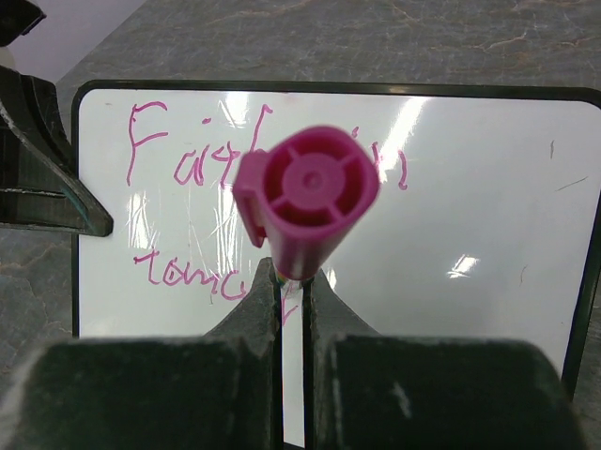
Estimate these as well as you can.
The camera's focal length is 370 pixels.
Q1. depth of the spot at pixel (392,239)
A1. About 18.5 cm

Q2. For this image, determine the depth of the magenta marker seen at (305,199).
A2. About 5.4 cm

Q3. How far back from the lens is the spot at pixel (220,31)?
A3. About 53.3 cm

